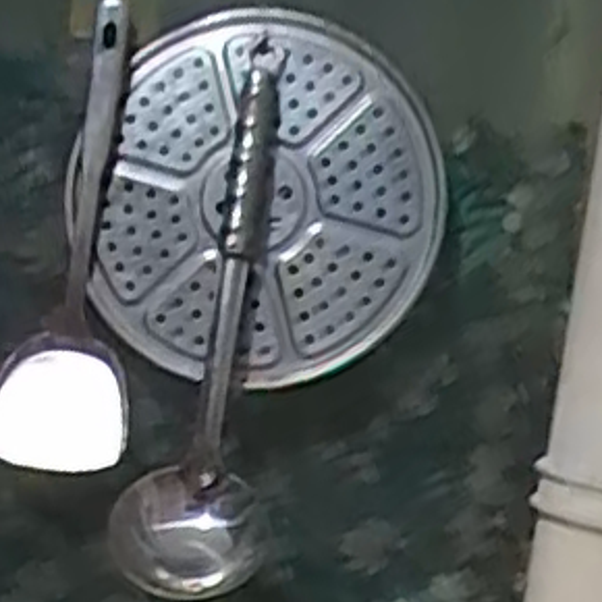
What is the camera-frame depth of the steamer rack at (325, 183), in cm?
78.4
